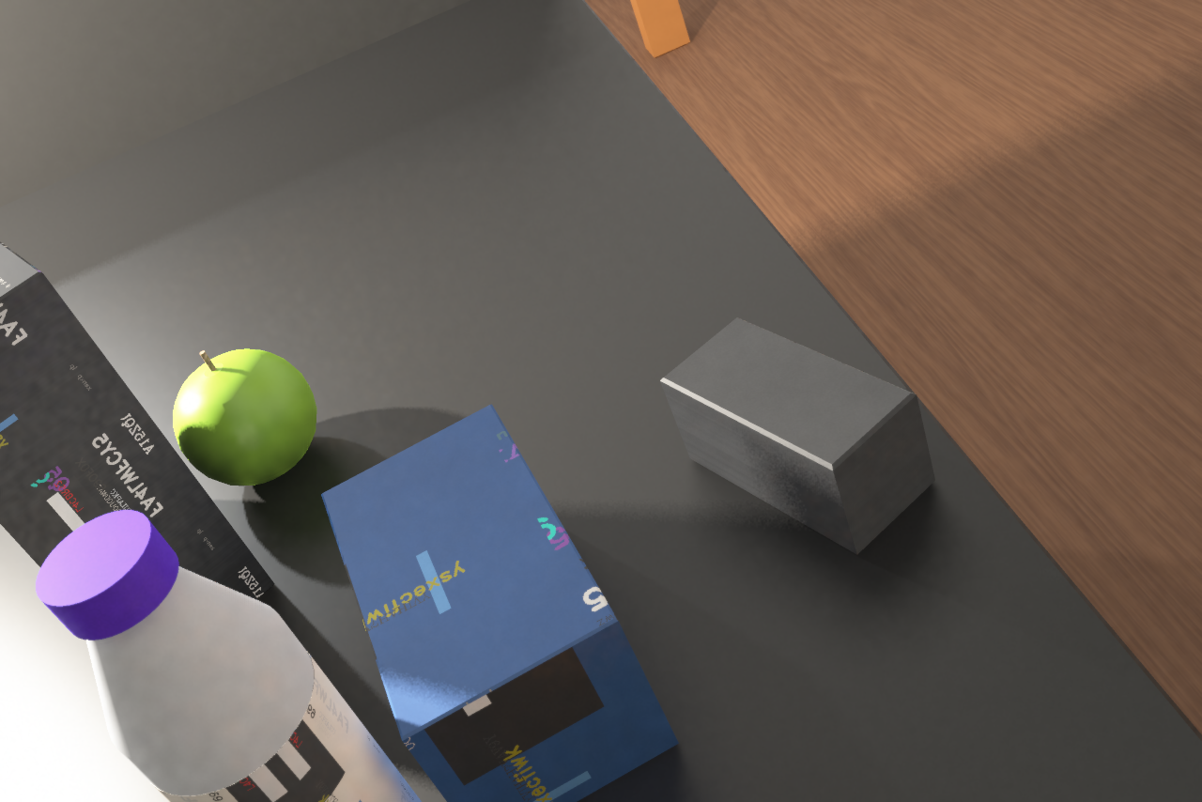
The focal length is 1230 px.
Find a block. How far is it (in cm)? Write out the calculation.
Position in the image: (802, 431)
Edge pixels: (686, 359), (919, 493)
Size in pixels = sqrt((919 - 686)**2 + (493 - 359)**2) = 269 px
Real size ~ 9.8 cm
Depth = focal length * real size / size in pixels = 1230 * 9.8 / 269 = 44.8 cm
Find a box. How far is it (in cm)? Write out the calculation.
Position in the image: (490, 624)
Edge pixels: (383, 682), (590, 573)
Size in pixels = sqrt((590 - 383)**2 + (682 - 573)**2) = 234 px
Real size ~ 6.9 cm
Depth = focal length * real size / size in pixels = 1230 * 6.9 / 234 = 36.3 cm
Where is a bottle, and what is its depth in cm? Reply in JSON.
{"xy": [207, 678], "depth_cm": 30.3}
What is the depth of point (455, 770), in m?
0.362
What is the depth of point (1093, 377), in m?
1.410
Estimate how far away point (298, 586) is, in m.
0.511
